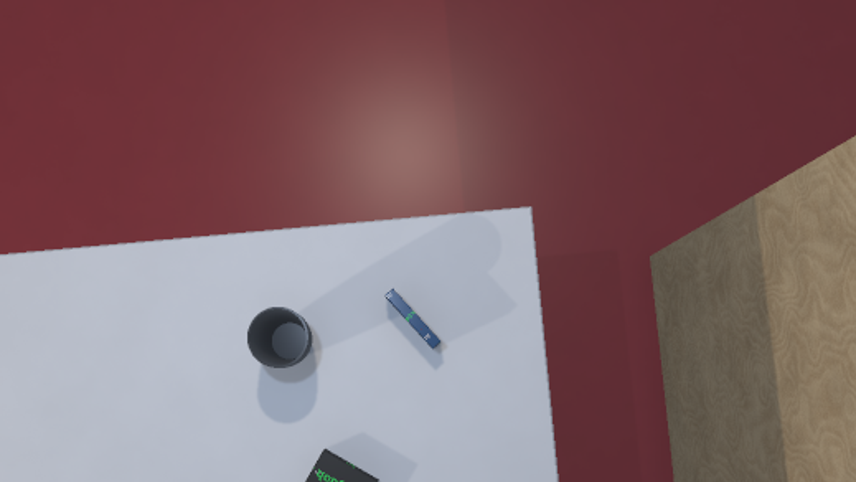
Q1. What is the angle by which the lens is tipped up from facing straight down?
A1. around 9°

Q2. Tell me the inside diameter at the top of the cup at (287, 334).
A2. around 5.6cm

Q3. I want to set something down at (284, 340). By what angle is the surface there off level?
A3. around 0°

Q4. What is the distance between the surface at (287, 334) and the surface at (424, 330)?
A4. around 14.9cm

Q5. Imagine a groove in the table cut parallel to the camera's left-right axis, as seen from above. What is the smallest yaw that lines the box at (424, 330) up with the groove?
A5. around 48°

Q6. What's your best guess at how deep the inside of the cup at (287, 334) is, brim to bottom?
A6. around 8.2cm

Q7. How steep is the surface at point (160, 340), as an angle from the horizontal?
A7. around 0°

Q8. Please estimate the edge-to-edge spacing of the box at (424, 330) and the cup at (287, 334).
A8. around 8.4cm

